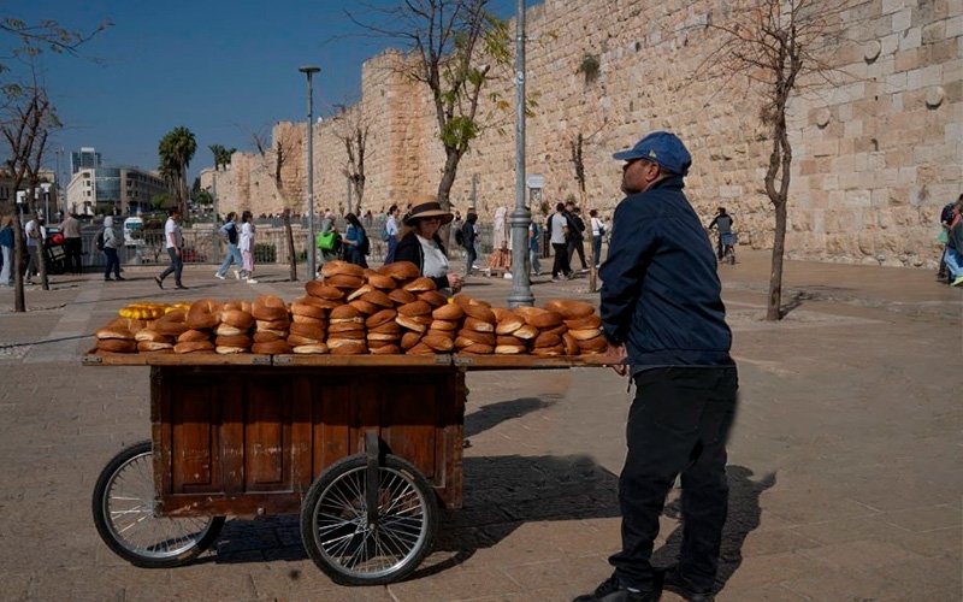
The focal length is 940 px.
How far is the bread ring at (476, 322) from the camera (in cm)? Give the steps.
Edges: (463, 322), (494, 326)
Actual size: about 13.6 cm
Size in pixels = sqrt((494 - 463)^2 + (326 - 322)^2) = 31 px
Distance = focal length * actual size / size in pixels = 940 * 13.6 / 31 = 412.4 cm
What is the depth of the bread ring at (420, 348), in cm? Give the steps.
Edges: (405, 352), (434, 351)
Actual size: about 12.2 cm
Size in pixels = sqrt((434 - 405)^2 + (352 - 351)^2) = 29 px
Distance = focal length * actual size / size in pixels = 940 * 12.2 / 29 = 395.4 cm
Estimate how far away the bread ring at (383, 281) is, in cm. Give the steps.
Edges: (367, 278), (396, 285)
Actual size: about 13.6 cm
Size in pixels = sqrt((396 - 367)^2 + (285 - 278)^2) = 30 px
Distance = focal length * actual size / size in pixels = 940 * 13.6 / 30 = 426.1 cm
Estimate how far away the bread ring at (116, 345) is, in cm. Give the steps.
Edges: (95, 344), (137, 347)
Actual size: about 17.1 cm
Size in pixels = sqrt((137 - 95)^2 + (347 - 344)^2) = 42 px
Distance = focal length * actual size / size in pixels = 940 * 17.1 / 42 = 382.7 cm
